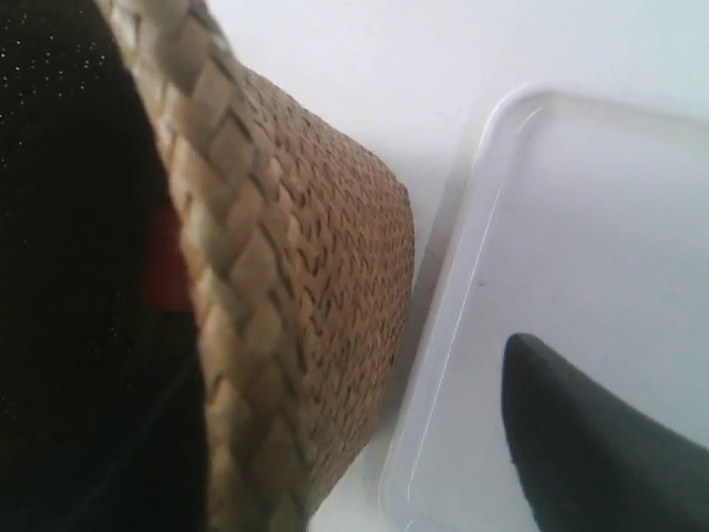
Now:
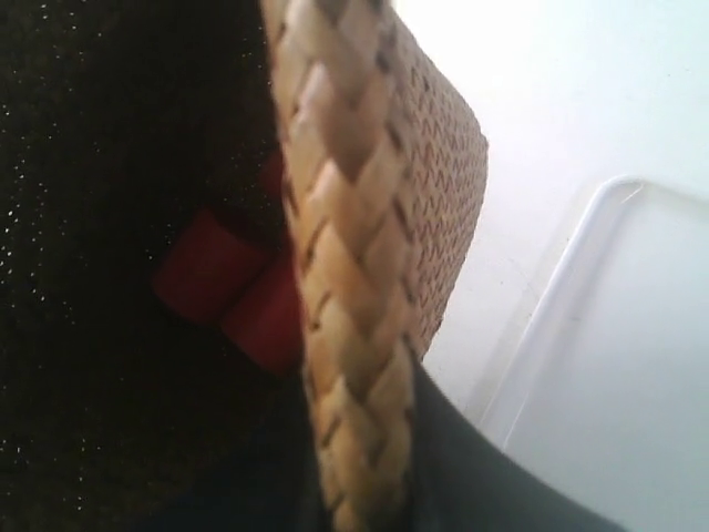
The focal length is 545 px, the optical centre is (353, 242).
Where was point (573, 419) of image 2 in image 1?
[485, 405]
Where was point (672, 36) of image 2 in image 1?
out of view
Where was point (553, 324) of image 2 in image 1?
[452, 296]
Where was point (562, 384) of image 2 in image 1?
[469, 366]
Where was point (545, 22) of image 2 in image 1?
out of view
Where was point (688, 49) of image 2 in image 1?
out of view
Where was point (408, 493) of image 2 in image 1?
on the gripper
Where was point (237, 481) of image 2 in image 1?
on the gripper
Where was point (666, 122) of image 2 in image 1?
out of view
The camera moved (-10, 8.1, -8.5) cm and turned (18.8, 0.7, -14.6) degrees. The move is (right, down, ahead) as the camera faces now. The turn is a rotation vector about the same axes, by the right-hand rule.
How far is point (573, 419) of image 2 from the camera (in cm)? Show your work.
Match in image 1: (485, 405)
Lens distortion: small
With the camera's turn undone = (485, 405) rotated by (-18.8, -0.7, 14.6) degrees = (423, 663)
Parallax in y = 663 - 419 = 244 px
Pixels from centre = 663 - 242 = 421 px
Depth = (focal length * move down - pixels from centre * move ahead) / parallax = (545 * 8.1 - 421 * (-8.5)) / 244 = (4414.5 - (-3578.5)) / 244 = 7993 / 244 = 32.8 cm
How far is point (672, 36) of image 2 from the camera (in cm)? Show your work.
Match in image 1: out of view, so can't triangulate
Estimated depth: about 42.9 cm
